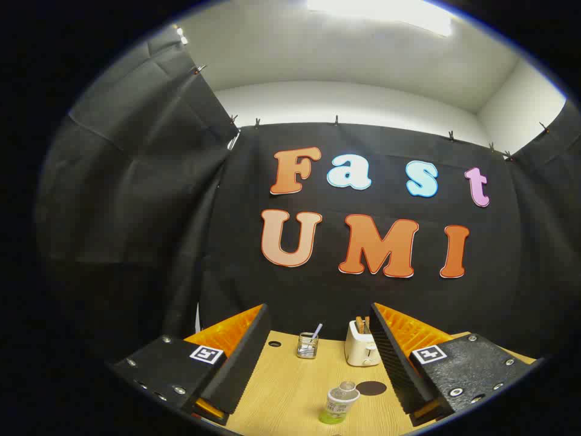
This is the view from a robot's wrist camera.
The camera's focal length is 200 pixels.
Which is the more distant of the spot at pixel (x=417, y=117) and the spot at pixel (x=175, y=188)?
The spot at pixel (x=417, y=117), it's more distant.

Distance, the spot at pixel (x=337, y=336) to the spot at pixel (x=440, y=276)? Roughly is fine.
Roughly 58 cm in a straight line.

camera to the spot at pixel (x=440, y=276) distance pls
Roughly is fine.
Its depth is about 69 cm.

Quick one: depth of the spot at pixel (x=433, y=149)? Roughly is fine.
93 cm.

